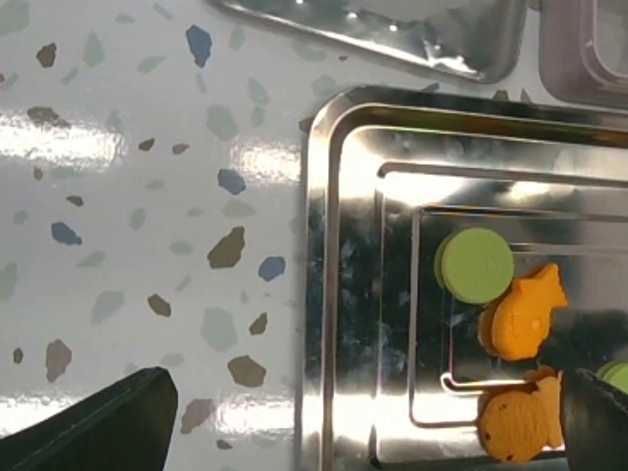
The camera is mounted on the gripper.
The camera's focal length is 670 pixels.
Input: If you stood in front of the camera, facing it, which way, left or right, would you turn your head to look straight at the green disc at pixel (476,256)?
Output: Left
Input: Suppose the green disc gets bumped rightward in the photo. Does that move it toward the centre?
Output: No
